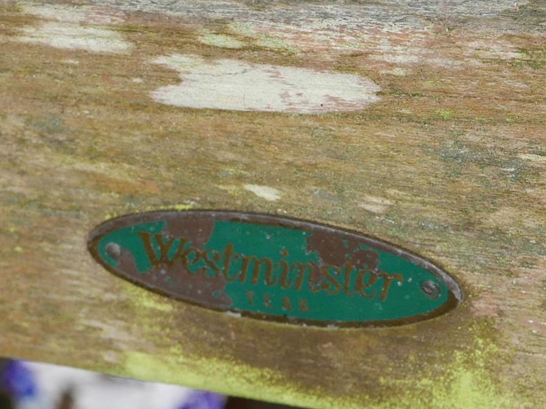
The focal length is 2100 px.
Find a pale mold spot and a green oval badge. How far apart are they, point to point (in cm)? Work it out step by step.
Pale mold spot: at (263, 85), depth ≈ 26.4 cm
Green oval badge: at (275, 267), depth ≈ 28.5 cm
Difference in the image plane ≈ 2.3 cm
Depth difference = 28.5 − 26.4 = 2.1 cm
Distance = √(difference in the image plane² + depth difference²) = √(2.3² + 2.1²) = 3.1 cm
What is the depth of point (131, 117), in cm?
27.3
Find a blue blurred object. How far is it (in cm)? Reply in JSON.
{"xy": [110, 401], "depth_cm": 66.2}
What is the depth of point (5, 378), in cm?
68.0
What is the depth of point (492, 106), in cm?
25.7
